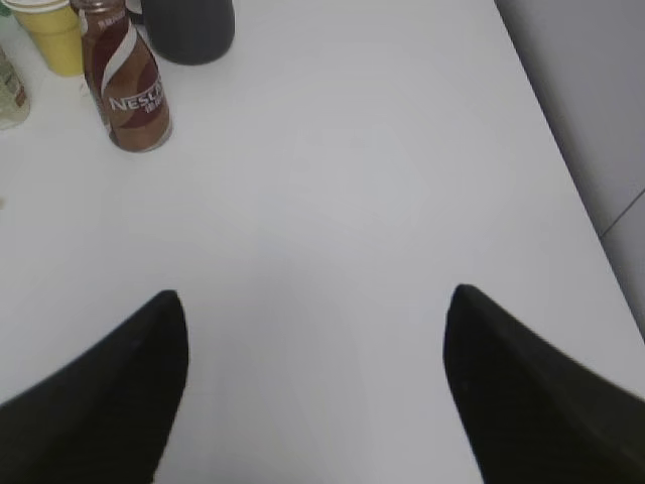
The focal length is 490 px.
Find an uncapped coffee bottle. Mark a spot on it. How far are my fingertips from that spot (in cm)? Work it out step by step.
Where the fingertips would meet: at (319, 327), depth: about 12.1 cm
Uncapped coffee bottle: at (127, 89), depth: about 38.9 cm
Forward = object depth - fingertip depth = 38.9 - 12.1 = 26.8 cm
Right of the fingertips: about -15.3 cm
Down from the fingertips: about -13.0 cm
Distance = sqrt(forward^2 + right^2 + down^2) = sqrt(26.8^2 + (-15.3)^2 + (-13.0)^2) = 33.5 cm
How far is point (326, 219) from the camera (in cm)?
40.8
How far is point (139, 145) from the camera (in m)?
0.43
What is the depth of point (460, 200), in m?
0.43
